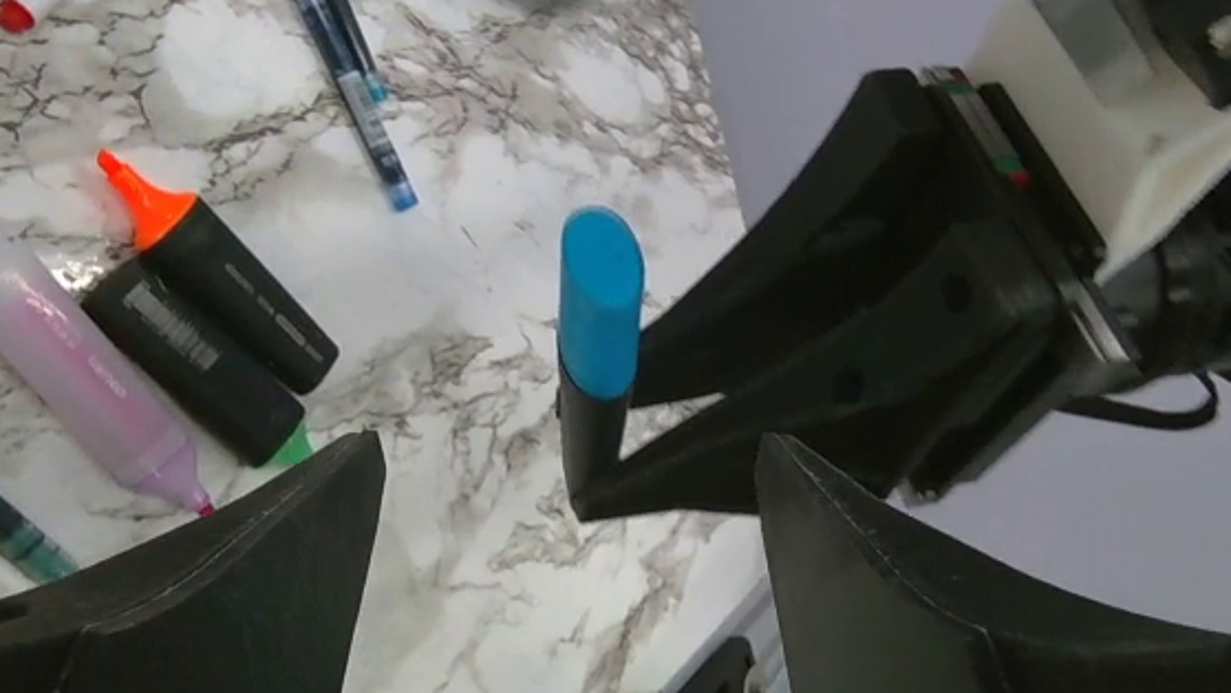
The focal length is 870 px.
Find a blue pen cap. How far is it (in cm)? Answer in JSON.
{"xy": [603, 261], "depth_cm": 16.4}
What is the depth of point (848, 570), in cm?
9.8
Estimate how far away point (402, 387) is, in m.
0.351
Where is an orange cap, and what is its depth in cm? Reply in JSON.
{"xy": [155, 208], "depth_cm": 26.5}
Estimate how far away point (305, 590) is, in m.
0.114
